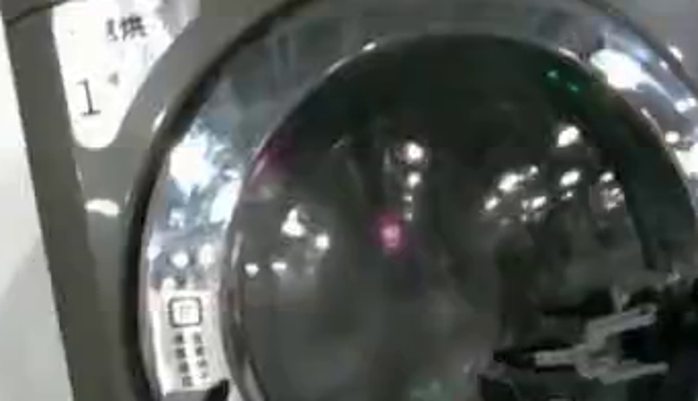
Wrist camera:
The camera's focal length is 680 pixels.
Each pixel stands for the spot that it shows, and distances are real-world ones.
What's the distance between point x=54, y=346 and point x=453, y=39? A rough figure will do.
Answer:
In the real scene, point x=54, y=346 and point x=453, y=39 are separated by 869mm, point to point.
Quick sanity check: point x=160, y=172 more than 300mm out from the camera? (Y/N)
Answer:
Y
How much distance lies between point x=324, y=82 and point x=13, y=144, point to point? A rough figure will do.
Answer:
A string stretched from point x=324, y=82 to point x=13, y=144 would measure 807mm.
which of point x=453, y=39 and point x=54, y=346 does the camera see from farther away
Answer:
Between point x=453, y=39 and point x=54, y=346, the greater distance from the camera belongs to point x=54, y=346.
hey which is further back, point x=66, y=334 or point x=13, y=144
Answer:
Of point x=66, y=334 and point x=13, y=144, the camera is farther from point x=13, y=144.
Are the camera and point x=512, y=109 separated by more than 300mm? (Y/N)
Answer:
Y
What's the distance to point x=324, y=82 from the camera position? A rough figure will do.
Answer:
Measured from the camera, point x=324, y=82 is 552mm away.
